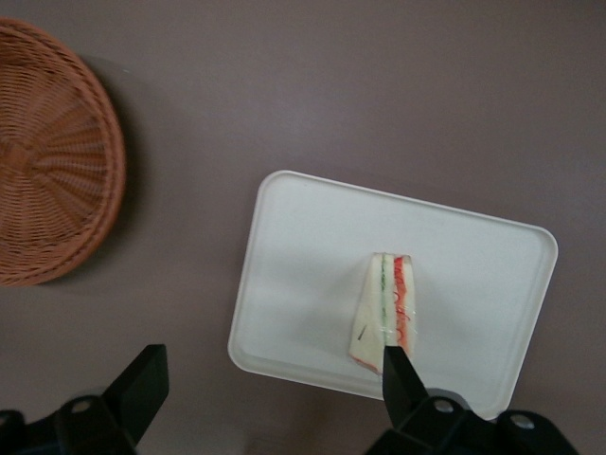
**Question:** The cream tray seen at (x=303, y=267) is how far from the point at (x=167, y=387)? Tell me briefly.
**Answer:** Roughly 321 mm in a straight line.

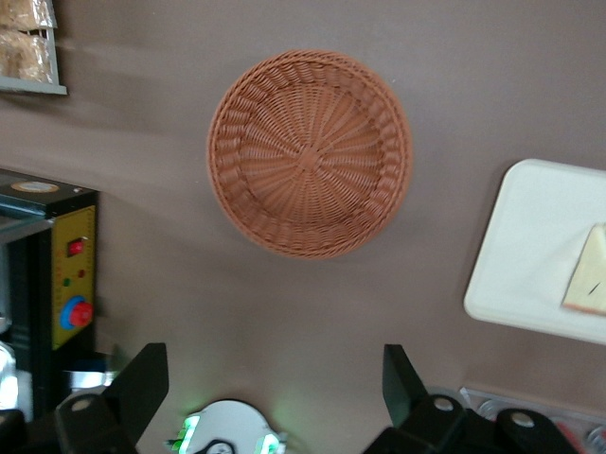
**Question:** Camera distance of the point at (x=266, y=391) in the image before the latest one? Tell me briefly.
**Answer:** Approximately 493 mm.

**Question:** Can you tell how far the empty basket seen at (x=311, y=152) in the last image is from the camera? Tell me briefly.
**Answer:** Looks like 558 mm.

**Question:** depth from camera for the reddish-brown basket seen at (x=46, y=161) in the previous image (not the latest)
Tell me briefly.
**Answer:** Approximately 440 mm.

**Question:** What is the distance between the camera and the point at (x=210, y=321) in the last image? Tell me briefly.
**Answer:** Approximately 677 mm.

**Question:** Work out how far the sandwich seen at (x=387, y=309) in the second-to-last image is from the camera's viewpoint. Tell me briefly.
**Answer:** 443 mm from the camera.

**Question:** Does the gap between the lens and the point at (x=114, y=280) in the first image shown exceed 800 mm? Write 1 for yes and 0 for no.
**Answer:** 0

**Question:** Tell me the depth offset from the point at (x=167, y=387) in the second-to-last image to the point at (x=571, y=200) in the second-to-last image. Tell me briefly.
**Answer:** About 299 mm further away.

